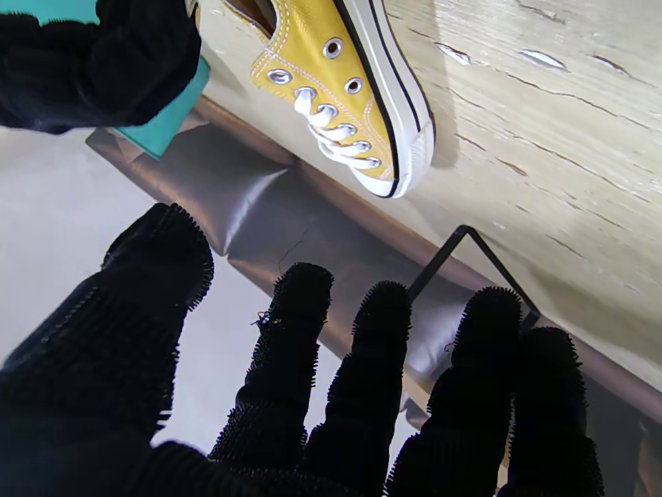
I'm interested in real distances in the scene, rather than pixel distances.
Q1. How far are the point at [106, 154] and the point at [548, 346] from each other?
A1. My estimate is 86.0 cm.

Q2. From the camera's point of view, is the point at [625, 276] or the point at [548, 346] farther away?
A2. It's the point at [625, 276].

Q3. What's the range from the camera to the point at [336, 307]?
A3. 57.9 cm from the camera.

Q4. How far off is the point at [106, 154] from whoever took this picture?
A4. Looks like 76.2 cm.

Q5. Determine whether the point at [414, 383] is positioned farther from the camera than the point at [658, 95].
A5. yes

